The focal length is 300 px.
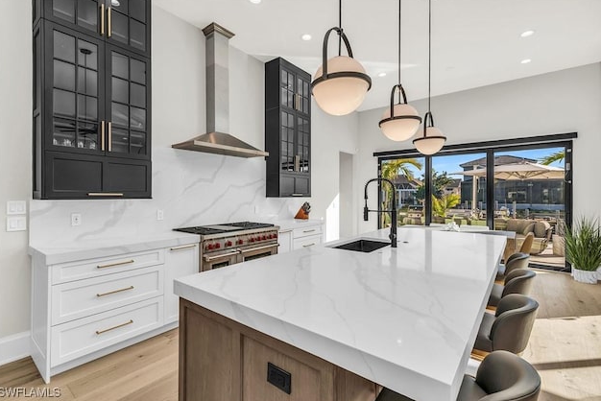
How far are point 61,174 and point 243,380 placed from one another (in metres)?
2.10

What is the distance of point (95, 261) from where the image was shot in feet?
7.21

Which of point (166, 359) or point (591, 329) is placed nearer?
point (166, 359)

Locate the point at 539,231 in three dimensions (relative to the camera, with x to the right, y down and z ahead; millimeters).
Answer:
(4136, 540, 5122)

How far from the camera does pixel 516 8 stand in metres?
3.06

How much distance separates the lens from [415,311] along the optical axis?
100 cm

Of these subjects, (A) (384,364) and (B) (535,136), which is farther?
(B) (535,136)

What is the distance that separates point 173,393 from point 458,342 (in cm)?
188

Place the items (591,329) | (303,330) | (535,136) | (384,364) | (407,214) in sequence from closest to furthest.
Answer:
(384,364), (303,330), (591,329), (535,136), (407,214)

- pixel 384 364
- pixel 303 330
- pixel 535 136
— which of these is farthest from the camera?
pixel 535 136

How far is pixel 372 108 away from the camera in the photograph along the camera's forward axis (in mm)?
6738

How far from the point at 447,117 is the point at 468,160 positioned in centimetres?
94

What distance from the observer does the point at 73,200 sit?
2411mm

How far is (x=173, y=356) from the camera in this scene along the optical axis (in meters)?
2.33

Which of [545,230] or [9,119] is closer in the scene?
[9,119]

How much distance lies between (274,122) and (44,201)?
2.77 metres

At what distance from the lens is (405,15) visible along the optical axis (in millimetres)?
3195

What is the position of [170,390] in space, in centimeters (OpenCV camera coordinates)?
(-85, 124, 194)

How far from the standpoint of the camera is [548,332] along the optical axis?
2782 millimetres

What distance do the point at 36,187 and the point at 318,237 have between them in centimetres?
330

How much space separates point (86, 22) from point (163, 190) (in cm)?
156

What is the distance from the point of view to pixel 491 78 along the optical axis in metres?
4.96

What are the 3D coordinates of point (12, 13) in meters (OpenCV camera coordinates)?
(-2.20, -1.43, 2.27)
